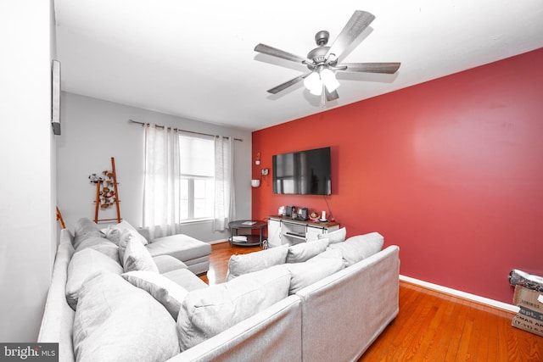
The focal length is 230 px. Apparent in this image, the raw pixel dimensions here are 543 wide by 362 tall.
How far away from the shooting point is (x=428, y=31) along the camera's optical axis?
6.50 ft

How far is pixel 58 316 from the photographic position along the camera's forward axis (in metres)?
0.94

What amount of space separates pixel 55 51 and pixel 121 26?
63 centimetres

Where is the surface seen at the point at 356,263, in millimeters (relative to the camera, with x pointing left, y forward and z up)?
(-635, 1718, -613)

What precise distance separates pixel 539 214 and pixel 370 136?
6.28 feet

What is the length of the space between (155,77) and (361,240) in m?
2.98

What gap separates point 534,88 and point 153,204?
16.7 feet

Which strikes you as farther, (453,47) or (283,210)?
(283,210)

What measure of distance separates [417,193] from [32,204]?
355cm

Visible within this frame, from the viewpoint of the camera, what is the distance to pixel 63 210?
10.8 feet

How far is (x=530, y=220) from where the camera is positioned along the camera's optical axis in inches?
88.1

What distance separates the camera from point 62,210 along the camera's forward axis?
10.8 ft

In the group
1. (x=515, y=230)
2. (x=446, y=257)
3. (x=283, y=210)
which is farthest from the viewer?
(x=283, y=210)

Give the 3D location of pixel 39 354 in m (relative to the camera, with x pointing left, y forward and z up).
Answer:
(0.79, 0.78, -0.59)

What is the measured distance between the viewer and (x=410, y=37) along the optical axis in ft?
6.77

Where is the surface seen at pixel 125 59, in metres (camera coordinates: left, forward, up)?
(1.56, 2.46, 1.29)

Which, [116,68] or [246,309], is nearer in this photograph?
[246,309]

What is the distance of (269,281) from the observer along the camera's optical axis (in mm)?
1196

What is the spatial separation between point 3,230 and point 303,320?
1479mm

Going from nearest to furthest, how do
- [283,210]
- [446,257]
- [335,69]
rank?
[335,69]
[446,257]
[283,210]

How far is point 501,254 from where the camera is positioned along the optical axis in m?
2.39

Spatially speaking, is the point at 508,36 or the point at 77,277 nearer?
the point at 77,277

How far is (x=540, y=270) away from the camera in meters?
2.19
